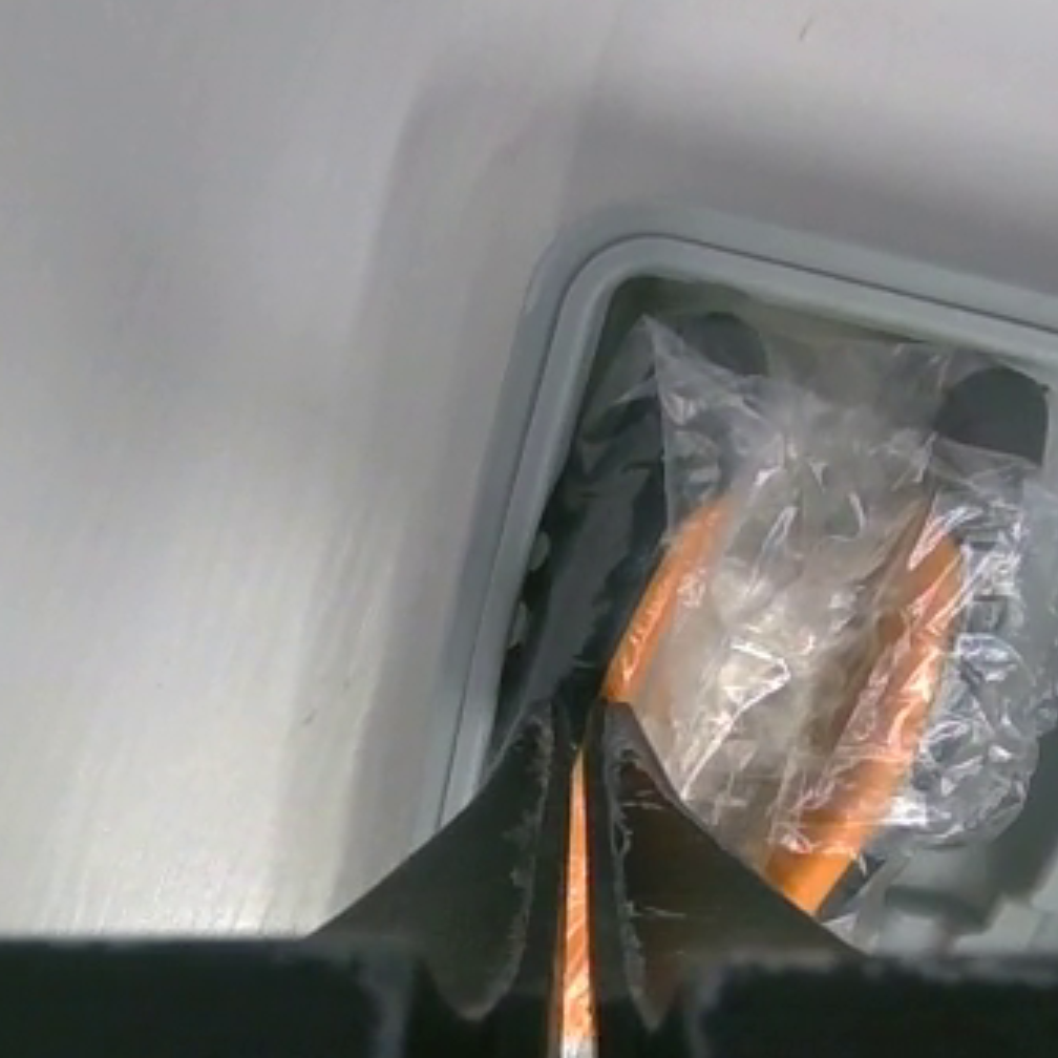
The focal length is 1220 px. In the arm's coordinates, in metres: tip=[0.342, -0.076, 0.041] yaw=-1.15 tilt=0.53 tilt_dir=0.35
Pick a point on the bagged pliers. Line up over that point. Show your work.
Bagged pliers: at (836, 647)
Spot straight below the gripper: (546, 662)
Gap right in the picture ≈ 0.034 m
Gap up in the picture ≈ 0.011 m
Picture right, in the arm's axes = (cos(yaw), sin(yaw)) = (cos(-1.15), sin(-1.15)) = (0.408, -0.913)
Picture up, in the arm's axes = (-sin(yaw), cos(yaw)) = (0.913, 0.408)
Move = gap right · picture right + gap up · picture up = 0.034 · (0.408, -0.913) + 0.011 · (0.913, 0.408) = (0.024, -0.027) m
Goal = tip + move = (0.342, -0.076) + (0.024, -0.027) = (0.366, -0.103) m
Length of the move = √(0.024² + (-0.027)²) = 0.036 m
Lined up to begin with (within 0.02 m)? 0.036 ≥ 0.02, so no
